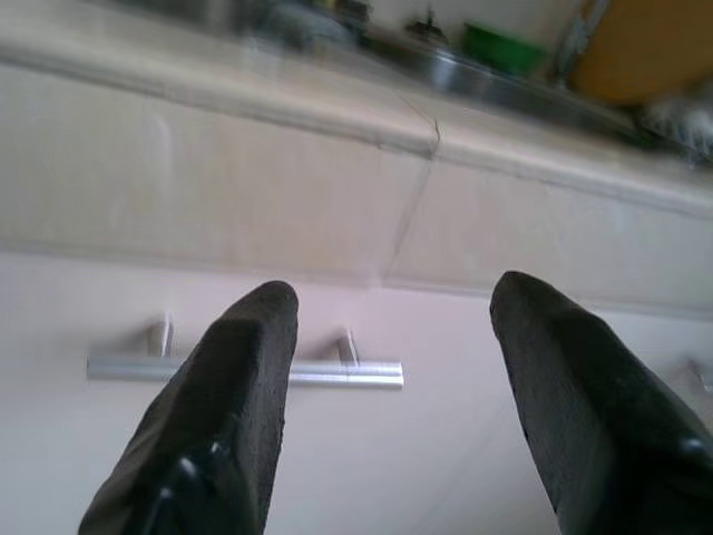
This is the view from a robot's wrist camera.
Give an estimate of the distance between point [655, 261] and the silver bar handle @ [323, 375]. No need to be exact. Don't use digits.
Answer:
eight inches
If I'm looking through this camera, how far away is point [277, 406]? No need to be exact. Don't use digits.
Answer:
three inches
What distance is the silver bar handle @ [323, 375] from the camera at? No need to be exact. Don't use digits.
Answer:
nine inches
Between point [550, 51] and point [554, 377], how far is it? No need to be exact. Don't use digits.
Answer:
thirty-six inches
